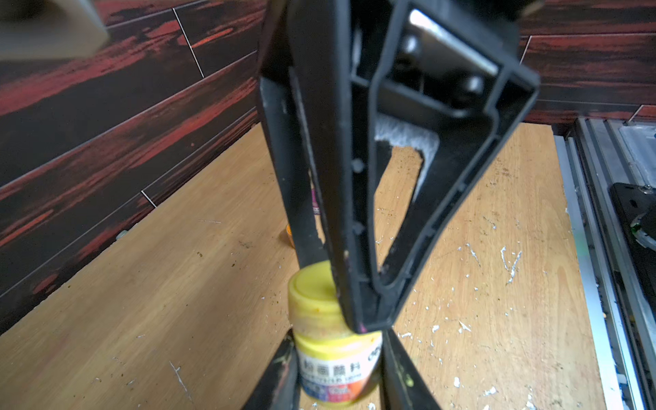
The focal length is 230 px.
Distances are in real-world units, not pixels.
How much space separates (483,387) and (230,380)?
0.877ft

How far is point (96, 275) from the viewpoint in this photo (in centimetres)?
36.6

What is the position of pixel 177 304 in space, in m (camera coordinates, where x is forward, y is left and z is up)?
(0.319, 0.222, -0.127)

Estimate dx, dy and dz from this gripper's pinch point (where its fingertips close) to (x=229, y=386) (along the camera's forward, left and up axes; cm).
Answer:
(15.6, 11.8, -13.3)

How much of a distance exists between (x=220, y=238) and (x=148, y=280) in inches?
4.50

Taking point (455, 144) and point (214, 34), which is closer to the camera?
point (455, 144)

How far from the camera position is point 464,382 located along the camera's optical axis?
0.234 m

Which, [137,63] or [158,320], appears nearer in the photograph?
[158,320]

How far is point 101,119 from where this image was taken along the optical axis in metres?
0.361

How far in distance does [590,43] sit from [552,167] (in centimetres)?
22.2

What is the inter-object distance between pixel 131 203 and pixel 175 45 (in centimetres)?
28.9

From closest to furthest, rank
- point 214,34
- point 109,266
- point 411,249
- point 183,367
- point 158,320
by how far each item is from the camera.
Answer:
1. point 411,249
2. point 183,367
3. point 158,320
4. point 109,266
5. point 214,34

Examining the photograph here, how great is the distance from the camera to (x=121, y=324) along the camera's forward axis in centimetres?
31.0

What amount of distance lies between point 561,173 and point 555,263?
0.196 meters

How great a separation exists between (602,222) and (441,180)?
452 millimetres

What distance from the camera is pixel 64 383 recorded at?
0.889 feet

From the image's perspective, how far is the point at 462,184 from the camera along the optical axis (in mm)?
67

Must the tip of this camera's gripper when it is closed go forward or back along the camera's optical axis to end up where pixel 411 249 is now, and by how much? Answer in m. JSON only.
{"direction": "back", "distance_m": 0.029}

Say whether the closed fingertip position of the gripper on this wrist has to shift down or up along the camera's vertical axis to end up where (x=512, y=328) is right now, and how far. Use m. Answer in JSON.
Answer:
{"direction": "down", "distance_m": 0.079}

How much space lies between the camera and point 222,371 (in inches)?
10.29

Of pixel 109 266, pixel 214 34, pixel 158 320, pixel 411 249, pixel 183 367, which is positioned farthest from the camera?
pixel 214 34

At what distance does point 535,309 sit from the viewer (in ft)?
0.885

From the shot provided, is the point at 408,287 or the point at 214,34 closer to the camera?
the point at 408,287

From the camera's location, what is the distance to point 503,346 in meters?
0.251

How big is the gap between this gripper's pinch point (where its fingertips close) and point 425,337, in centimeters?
21.5

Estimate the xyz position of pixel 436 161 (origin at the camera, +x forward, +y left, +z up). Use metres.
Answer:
(0.072, -0.031, 0.014)

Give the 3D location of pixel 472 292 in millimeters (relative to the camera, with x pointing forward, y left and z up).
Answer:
(290, -172, -101)
